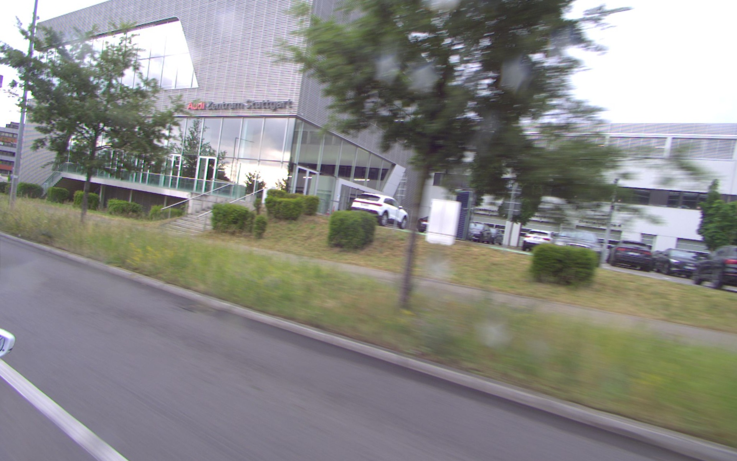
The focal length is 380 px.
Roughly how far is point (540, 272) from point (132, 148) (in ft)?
44.7

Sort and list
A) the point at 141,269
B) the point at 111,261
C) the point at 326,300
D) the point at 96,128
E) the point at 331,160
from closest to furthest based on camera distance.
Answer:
the point at 326,300 < the point at 141,269 < the point at 111,261 < the point at 96,128 < the point at 331,160

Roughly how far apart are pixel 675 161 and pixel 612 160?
63cm

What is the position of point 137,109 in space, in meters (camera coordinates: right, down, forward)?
(-7.83, -4.25, 12.76)

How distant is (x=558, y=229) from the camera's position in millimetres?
5357

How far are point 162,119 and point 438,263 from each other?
10849 mm

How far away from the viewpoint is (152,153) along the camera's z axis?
45.8 feet

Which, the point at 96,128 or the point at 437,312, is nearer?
the point at 437,312

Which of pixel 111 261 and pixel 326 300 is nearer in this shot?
pixel 326 300

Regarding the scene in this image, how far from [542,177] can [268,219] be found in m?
16.8

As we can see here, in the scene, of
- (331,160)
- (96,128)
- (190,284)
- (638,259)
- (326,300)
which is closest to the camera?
(326,300)

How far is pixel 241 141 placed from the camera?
1220 inches

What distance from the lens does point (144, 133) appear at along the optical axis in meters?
13.2

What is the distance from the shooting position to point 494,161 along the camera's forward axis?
5962 mm

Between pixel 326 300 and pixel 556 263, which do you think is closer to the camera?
pixel 326 300

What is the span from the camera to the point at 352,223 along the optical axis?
48.9 feet

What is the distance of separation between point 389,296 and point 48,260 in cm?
838

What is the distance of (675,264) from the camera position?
2143 cm

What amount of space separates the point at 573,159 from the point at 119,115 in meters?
12.9

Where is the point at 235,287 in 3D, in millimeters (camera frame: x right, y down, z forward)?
(-2625, 871, 7353)

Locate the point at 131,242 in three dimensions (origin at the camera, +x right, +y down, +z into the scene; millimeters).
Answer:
(-6381, 36, 10130)

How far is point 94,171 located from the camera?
12559 mm

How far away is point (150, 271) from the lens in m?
8.41
